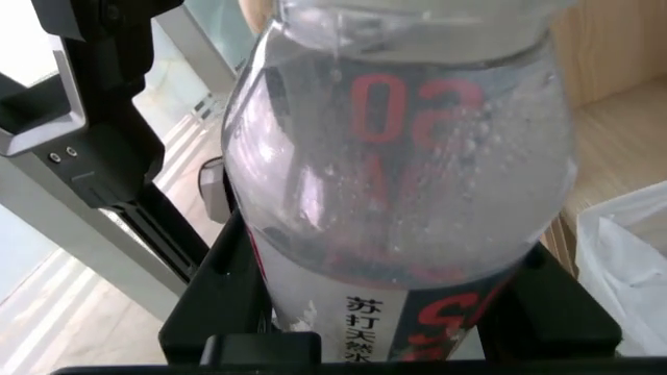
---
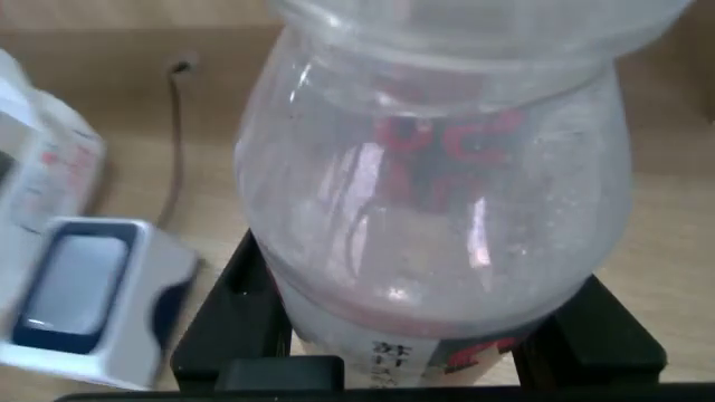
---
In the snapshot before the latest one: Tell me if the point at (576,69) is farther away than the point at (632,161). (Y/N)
Y
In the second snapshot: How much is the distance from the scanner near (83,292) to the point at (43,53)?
From the scanner near (83,292) to the point at (43,53) it is 46.1 cm.
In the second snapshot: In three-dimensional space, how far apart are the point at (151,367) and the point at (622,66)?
A straight line from the point at (151,367) to the point at (622,66) would be 47.1 cm long.
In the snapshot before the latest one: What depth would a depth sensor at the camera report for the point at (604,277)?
Along the camera's viewing axis, the point at (604,277) is 40.2 cm out.
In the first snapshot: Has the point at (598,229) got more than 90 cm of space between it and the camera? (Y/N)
N
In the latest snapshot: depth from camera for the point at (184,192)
From the lens, the point at (184,192) is about 35.8 cm away.
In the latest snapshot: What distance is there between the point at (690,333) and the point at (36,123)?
Going straight from the point at (690,333) to the point at (36,123) covers 50.7 cm.
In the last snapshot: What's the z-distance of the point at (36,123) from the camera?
The camera is separated from the point at (36,123) by 31.0 cm.
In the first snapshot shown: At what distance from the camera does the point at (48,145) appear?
In camera coordinates, the point at (48,145) has a depth of 20.9 cm.
